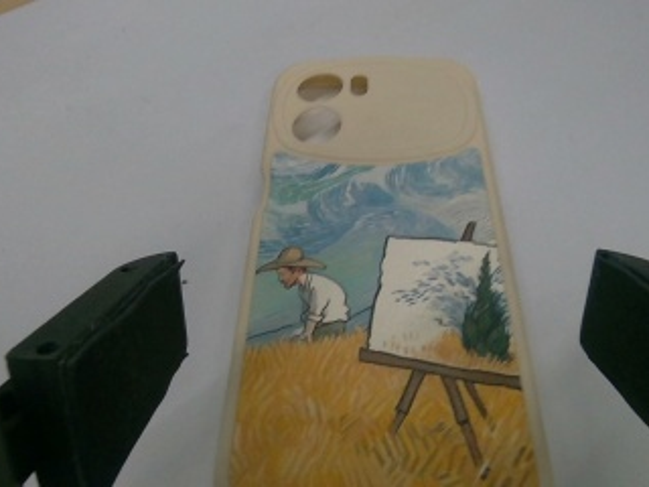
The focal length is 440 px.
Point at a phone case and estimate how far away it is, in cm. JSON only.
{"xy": [380, 396], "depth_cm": 11.1}
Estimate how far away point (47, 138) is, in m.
0.185
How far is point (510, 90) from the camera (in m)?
0.184
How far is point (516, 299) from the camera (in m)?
0.125
